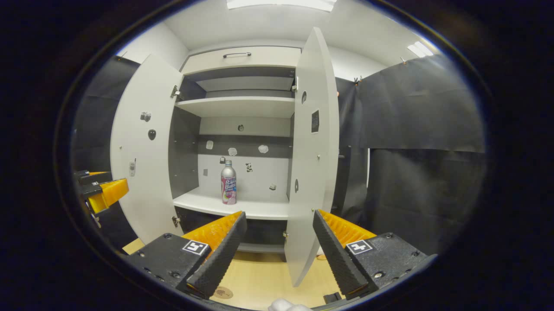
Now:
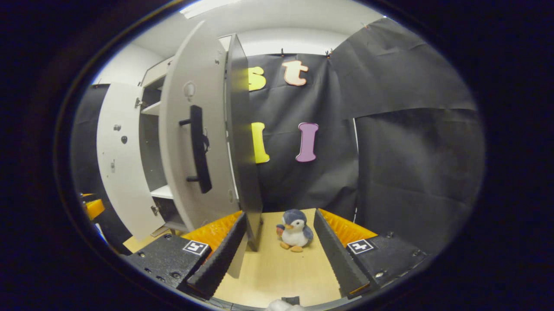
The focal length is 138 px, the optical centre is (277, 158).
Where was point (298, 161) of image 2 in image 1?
hidden
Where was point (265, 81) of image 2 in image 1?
hidden
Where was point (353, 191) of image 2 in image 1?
[359, 211]
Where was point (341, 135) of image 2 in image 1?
[357, 161]
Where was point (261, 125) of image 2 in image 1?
hidden
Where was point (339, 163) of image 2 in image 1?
[351, 185]
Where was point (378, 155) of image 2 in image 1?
[388, 182]
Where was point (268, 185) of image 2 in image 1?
hidden
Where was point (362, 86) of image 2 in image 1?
[385, 122]
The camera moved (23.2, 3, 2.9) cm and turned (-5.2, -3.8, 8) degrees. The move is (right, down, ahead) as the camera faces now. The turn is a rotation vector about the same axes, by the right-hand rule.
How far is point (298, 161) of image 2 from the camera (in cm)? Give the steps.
Match in image 1: hidden, so can't triangulate
Depth by eye ≈ 92.5 cm
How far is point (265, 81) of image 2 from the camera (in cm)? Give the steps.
Match in image 1: hidden, so can't triangulate
Depth by eye ≈ 85.7 cm
